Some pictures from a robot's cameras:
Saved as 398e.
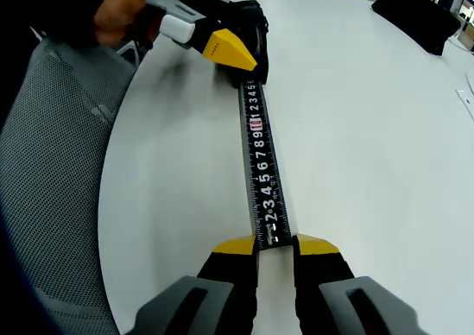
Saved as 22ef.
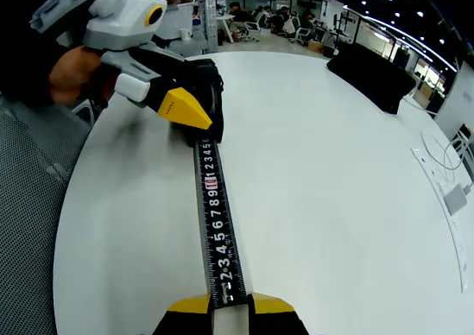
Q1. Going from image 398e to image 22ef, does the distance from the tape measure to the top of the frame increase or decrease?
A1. increase

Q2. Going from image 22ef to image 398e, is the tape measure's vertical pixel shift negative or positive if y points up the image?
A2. positive

